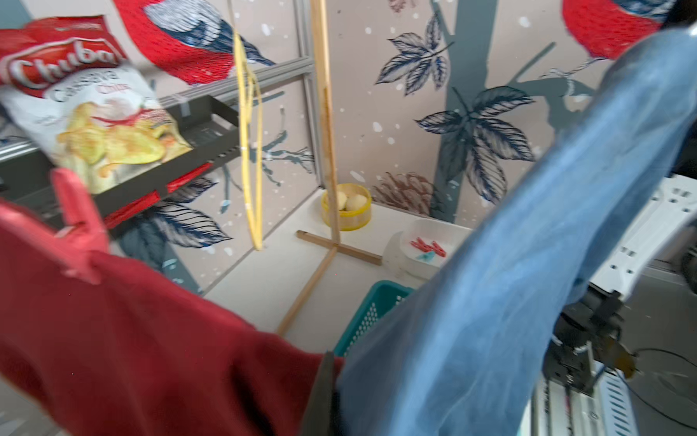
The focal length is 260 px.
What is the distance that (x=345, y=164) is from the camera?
0.992m

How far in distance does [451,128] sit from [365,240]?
0.384 m

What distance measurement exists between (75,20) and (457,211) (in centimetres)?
95.2

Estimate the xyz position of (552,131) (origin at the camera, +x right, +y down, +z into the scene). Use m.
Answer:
(0.486, -0.194, 0.642)

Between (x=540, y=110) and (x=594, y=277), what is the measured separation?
38.1cm

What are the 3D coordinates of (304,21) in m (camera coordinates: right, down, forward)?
(-0.131, -0.538, 0.754)

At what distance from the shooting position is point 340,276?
68.6cm

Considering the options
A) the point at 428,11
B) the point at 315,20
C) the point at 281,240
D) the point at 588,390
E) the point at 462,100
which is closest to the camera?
the point at 315,20

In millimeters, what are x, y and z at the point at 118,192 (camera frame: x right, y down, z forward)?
(-309, -32, 340)

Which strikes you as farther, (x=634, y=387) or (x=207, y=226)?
(x=207, y=226)

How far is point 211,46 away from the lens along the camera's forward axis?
1.887ft

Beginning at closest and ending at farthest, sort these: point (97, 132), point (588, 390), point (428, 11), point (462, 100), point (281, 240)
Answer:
point (97, 132) < point (588, 390) < point (428, 11) < point (462, 100) < point (281, 240)

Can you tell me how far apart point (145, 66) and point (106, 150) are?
0.760 feet

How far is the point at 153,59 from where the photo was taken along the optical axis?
1.592 ft

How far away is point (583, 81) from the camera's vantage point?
571mm

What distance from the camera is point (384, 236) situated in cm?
79.7

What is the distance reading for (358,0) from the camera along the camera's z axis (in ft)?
2.227

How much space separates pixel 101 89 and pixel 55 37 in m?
0.089

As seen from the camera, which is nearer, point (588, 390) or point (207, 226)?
point (588, 390)

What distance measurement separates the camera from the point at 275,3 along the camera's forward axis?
0.681 metres

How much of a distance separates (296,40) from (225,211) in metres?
0.524

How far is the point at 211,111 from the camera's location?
547mm

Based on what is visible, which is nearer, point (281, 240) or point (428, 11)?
point (428, 11)
